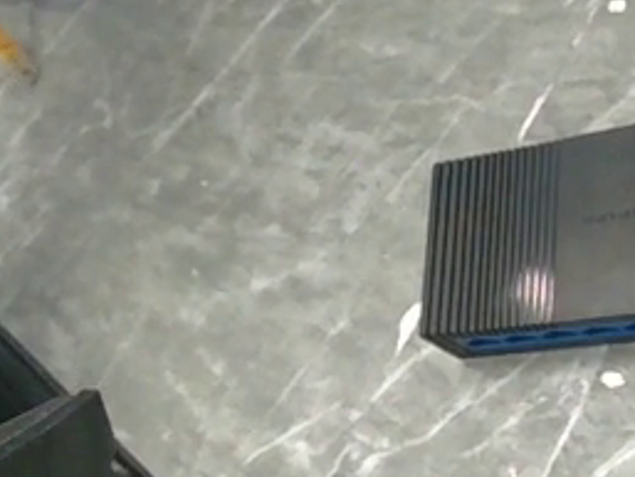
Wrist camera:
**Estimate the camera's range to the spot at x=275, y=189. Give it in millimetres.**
Approximately 475 millimetres

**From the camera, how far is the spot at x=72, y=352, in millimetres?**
Approximately 528 millimetres

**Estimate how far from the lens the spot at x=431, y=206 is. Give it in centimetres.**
Approximately 37.9 centimetres

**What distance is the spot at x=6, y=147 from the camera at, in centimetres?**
Approximately 63.1 centimetres

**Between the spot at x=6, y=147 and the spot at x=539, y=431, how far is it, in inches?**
Approximately 15.4 inches

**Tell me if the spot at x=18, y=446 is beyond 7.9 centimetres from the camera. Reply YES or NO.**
YES

